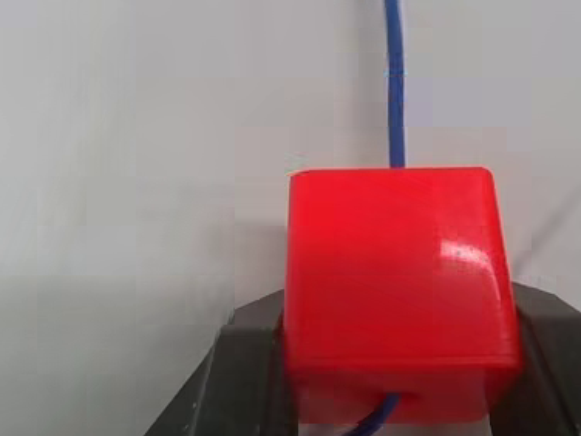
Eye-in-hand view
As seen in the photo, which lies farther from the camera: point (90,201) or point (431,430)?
point (90,201)

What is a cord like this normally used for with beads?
Stringing them together

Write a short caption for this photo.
A gripper holds a shiny red block with a blue cord running through it.

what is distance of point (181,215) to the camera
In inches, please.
4.6

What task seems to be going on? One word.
Threading

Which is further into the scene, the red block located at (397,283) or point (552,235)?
point (552,235)

